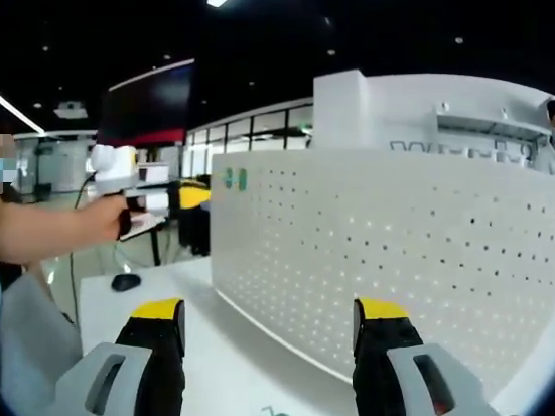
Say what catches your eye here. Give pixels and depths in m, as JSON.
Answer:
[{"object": "mounting plate", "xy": [397, 255], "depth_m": 0.224}, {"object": "white tabletop", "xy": [204, 340], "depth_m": 0.356}]

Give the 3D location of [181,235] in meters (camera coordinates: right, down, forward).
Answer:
(-1.394, 0.406, 2.894)

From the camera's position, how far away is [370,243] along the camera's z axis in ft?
0.818

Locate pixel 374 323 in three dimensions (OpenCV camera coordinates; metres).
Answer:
(0.043, 0.051, 0.077)

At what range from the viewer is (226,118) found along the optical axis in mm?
4933

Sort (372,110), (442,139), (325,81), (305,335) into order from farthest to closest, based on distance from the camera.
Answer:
(325,81) → (372,110) → (442,139) → (305,335)

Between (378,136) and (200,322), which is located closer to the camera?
(200,322)

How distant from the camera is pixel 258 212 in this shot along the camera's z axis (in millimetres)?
394

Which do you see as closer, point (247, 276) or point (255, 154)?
point (255, 154)

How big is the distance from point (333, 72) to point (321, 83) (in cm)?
25.6

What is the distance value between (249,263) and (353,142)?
243.5cm

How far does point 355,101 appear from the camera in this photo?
234.9 centimetres

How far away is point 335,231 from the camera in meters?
0.284

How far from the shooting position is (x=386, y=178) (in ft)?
0.751

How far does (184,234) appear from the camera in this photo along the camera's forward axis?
9.405 ft

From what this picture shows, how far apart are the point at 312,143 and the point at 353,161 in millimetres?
2761

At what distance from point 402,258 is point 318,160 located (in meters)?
0.173

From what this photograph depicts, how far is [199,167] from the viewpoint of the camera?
5.146 m
